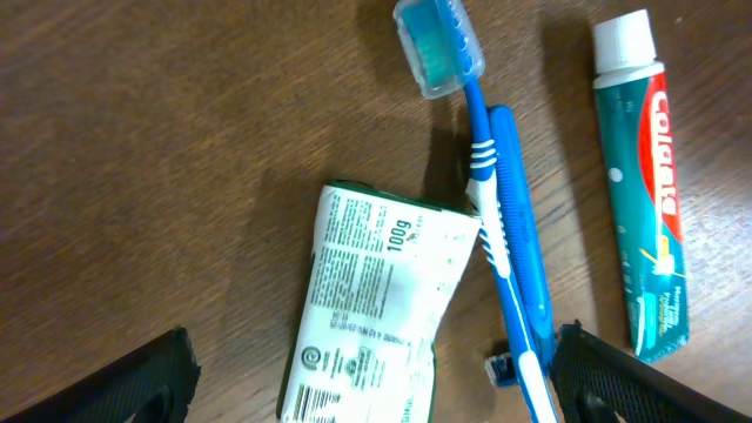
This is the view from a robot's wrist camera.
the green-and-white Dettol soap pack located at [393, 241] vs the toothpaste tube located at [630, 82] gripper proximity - The green-and-white Dettol soap pack.
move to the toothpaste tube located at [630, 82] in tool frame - Right 3.6 inches, up 2.1 inches, forward 2.8 inches.
